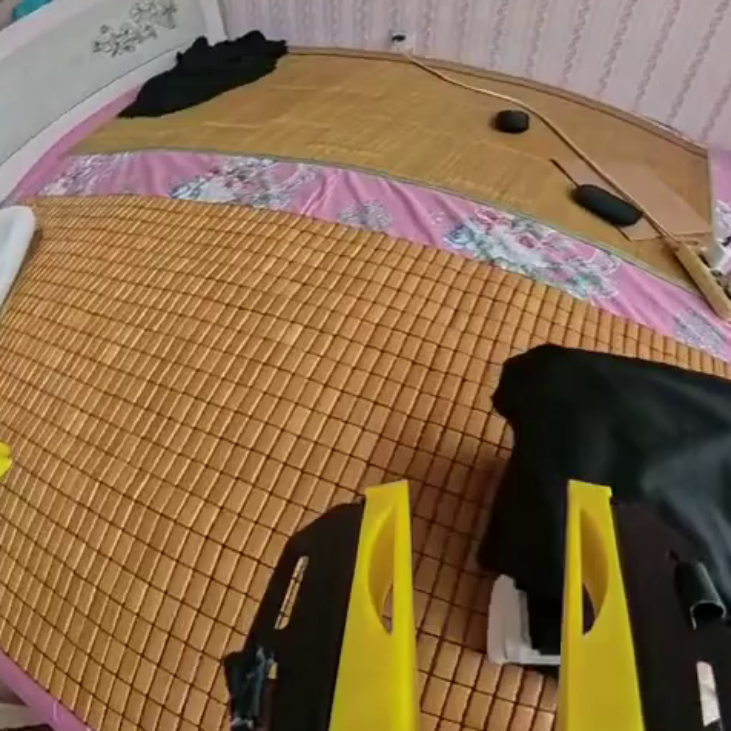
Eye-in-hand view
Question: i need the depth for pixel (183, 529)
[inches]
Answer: 17.8

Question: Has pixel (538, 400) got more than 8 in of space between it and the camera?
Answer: Yes

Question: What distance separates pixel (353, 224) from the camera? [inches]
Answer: 29.8

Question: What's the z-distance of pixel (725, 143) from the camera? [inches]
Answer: 42.5

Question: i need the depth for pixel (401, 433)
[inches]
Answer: 19.8

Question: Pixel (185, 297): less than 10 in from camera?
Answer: No

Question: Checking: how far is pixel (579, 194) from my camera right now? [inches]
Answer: 31.9

